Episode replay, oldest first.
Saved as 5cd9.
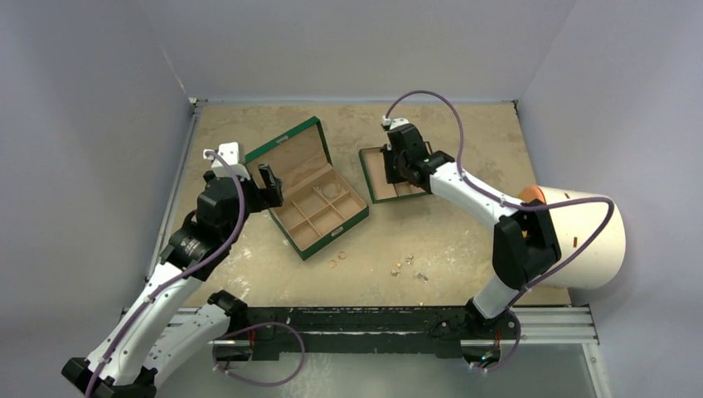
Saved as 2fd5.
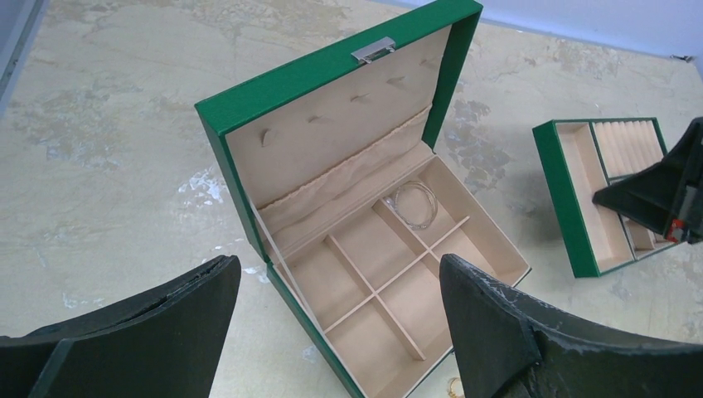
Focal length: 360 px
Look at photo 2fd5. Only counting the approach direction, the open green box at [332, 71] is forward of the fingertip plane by 12 cm.
